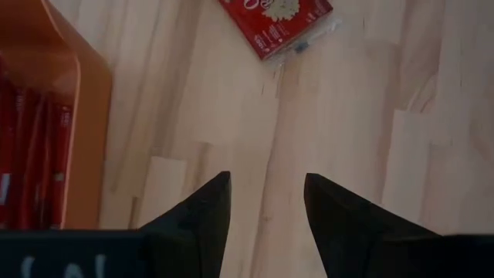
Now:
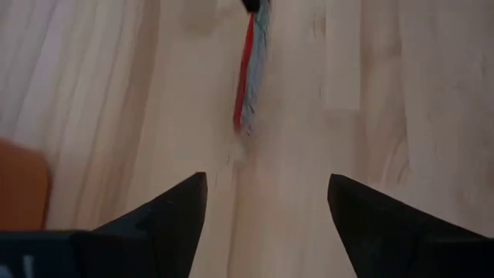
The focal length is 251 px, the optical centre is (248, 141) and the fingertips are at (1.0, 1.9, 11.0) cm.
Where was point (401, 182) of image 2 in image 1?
[424, 112]
